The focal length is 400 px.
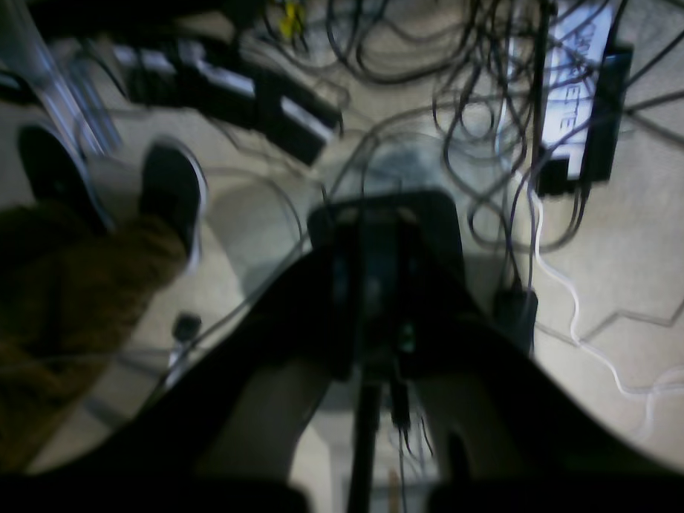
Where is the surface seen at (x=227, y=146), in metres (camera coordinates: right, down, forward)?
(-0.113, -0.110, 0.417)

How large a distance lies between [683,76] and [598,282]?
0.667 ft

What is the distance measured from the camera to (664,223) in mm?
356

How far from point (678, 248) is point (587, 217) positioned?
0.320 ft

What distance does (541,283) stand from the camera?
1.389 ft

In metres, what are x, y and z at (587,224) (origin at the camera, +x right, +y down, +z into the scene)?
(0.239, -0.031, 0.373)

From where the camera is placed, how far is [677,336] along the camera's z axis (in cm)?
41.7

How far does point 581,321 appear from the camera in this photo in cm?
43.6

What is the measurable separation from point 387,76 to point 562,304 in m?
0.30

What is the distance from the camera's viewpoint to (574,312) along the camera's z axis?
0.43m

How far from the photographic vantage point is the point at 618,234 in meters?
0.37

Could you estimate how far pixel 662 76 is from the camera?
0.968 feet

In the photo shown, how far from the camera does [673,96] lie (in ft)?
0.99

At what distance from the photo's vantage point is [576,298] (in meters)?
0.42

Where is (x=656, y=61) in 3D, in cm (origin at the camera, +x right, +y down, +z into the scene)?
(24.3, -15.1, 29.1)
